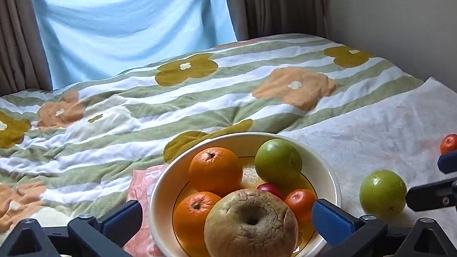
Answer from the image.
farther item, the small tangerine vs the bowl: the bowl
farther item, the orange cloth vs the floral quilt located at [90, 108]: the floral quilt
width of the green apple: 0.054 m
the green apple camera range: 0.278 m
